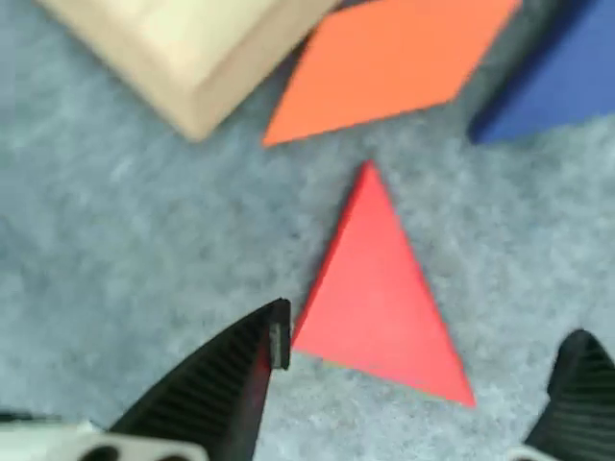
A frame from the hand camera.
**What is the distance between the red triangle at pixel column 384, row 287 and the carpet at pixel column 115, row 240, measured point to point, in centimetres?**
Straight line: 8.7 cm.

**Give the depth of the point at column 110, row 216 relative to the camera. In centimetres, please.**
13.6 cm or so.

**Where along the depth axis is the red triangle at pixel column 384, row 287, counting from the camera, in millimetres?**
The depth is 135 mm.

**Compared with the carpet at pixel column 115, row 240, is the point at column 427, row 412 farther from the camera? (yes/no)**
yes

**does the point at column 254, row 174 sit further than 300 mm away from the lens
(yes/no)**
no

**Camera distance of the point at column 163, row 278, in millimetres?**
Its depth is about 146 mm.

